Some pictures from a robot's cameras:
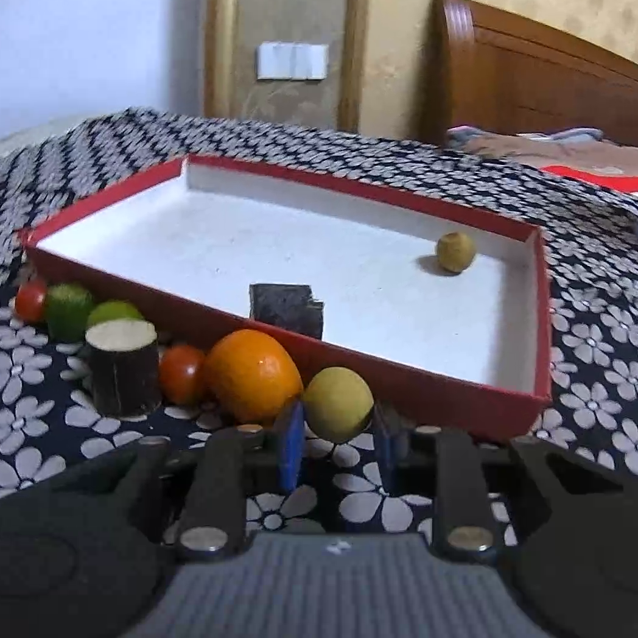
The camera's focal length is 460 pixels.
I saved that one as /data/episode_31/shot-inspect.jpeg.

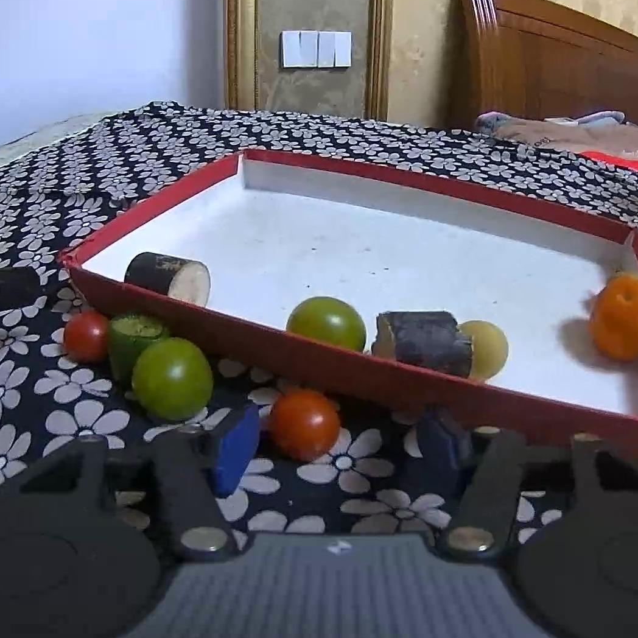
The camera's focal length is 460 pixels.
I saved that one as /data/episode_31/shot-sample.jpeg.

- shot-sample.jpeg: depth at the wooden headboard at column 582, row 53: 120.6 cm
